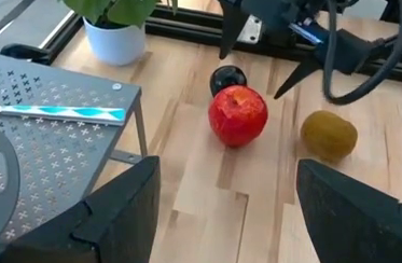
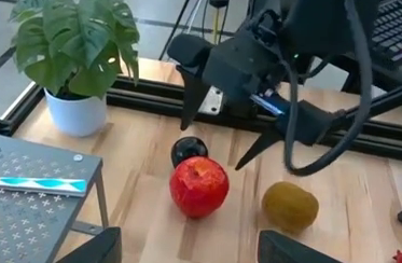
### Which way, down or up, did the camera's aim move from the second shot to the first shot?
down

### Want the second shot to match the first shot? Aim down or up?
down

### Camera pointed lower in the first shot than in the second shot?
yes

